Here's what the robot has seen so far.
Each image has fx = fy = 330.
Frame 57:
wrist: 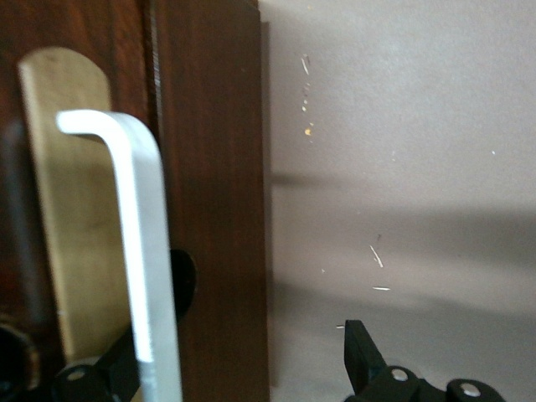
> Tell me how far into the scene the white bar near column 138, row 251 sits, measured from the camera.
It's about 10.9 cm away.
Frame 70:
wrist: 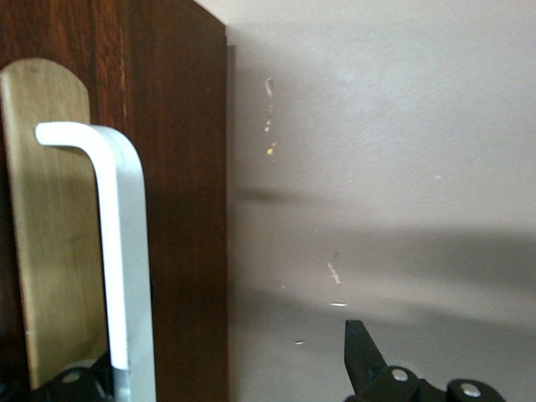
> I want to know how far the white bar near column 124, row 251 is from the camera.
Roughly 10.8 cm from the viewpoint.
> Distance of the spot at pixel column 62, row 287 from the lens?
Somewhere near 11.9 cm.
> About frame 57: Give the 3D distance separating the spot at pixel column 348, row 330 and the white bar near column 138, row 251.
They're about 9.2 cm apart.
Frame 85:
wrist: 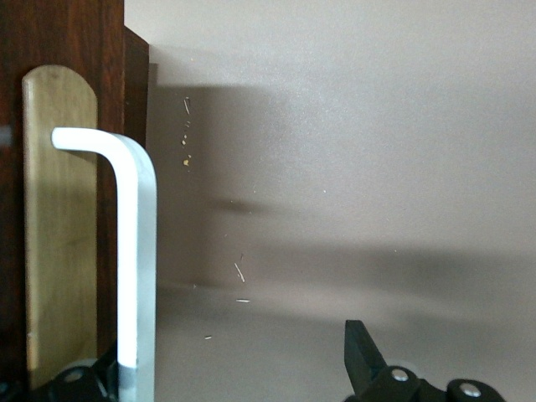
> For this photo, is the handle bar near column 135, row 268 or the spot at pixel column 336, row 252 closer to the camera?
Closer: the handle bar near column 135, row 268
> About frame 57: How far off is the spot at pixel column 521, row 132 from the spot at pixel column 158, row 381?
That's roughly 21.9 cm.
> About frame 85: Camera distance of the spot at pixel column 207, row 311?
I'd estimate 28.1 cm.
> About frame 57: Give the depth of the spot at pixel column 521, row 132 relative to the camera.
About 18.0 cm.
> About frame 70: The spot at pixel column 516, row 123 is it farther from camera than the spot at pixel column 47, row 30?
Yes.
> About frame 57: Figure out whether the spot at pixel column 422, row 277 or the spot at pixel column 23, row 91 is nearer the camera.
Looks like the spot at pixel column 23, row 91.
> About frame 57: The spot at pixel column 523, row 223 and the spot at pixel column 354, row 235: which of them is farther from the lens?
The spot at pixel column 354, row 235 is more distant.
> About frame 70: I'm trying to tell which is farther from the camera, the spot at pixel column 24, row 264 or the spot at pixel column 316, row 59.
The farther one is the spot at pixel column 316, row 59.
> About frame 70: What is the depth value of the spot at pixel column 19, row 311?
The spot at pixel column 19, row 311 sits about 11.1 cm away.
